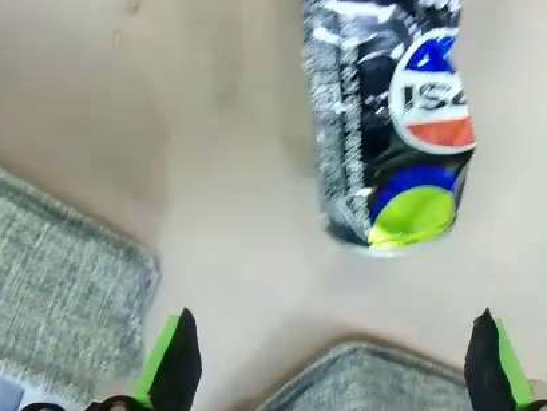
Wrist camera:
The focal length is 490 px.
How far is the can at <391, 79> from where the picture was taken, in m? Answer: 0.129
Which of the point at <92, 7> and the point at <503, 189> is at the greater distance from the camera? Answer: point at <503, 189>
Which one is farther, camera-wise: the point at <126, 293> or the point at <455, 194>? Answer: point at <126, 293>
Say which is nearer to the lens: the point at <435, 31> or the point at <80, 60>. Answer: point at <435, 31>
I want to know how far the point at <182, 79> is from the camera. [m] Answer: 0.173
